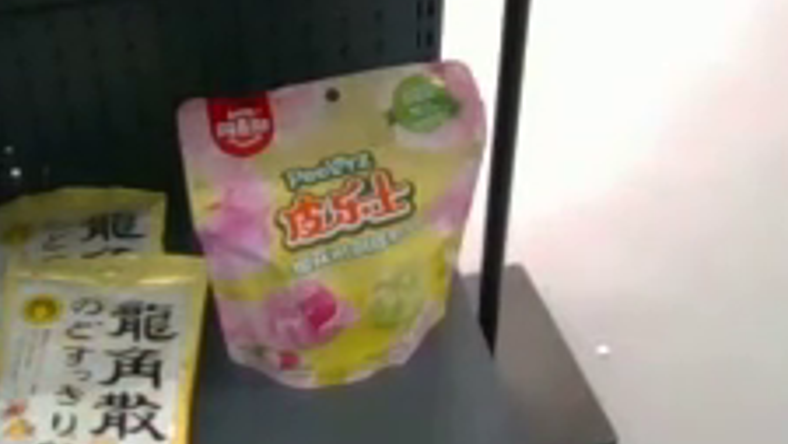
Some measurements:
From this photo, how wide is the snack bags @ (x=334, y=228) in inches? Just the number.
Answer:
6.4
